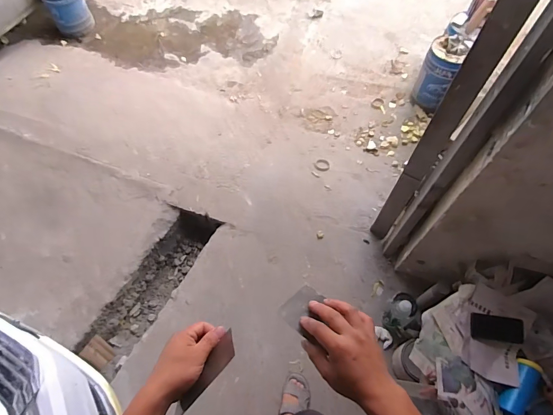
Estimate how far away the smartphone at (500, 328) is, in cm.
108.1
